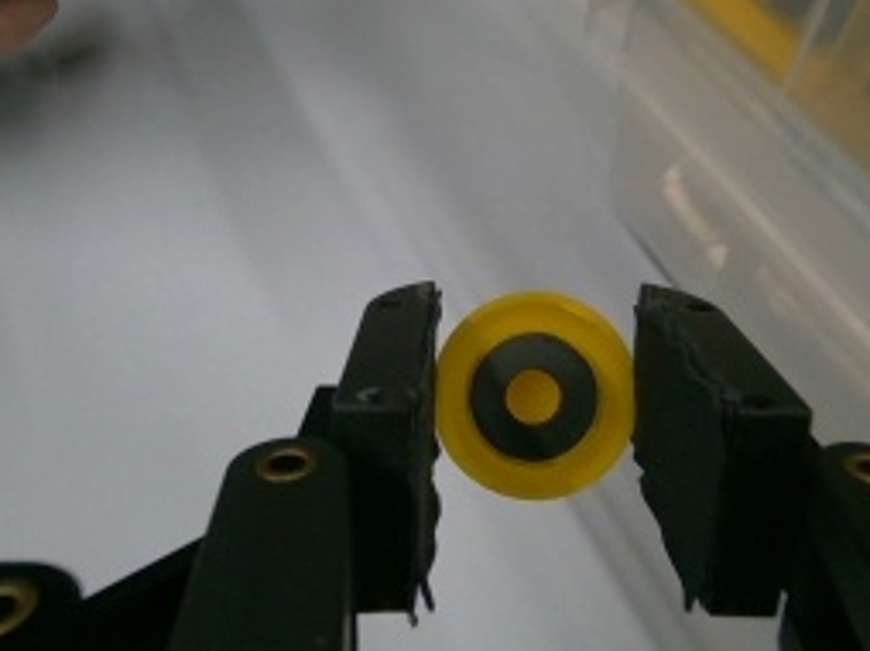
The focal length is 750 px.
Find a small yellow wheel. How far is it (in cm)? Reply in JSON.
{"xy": [536, 364], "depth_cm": 8.7}
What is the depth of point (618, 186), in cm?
21.4
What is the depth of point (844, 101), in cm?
21.2
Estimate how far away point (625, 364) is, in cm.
8.9
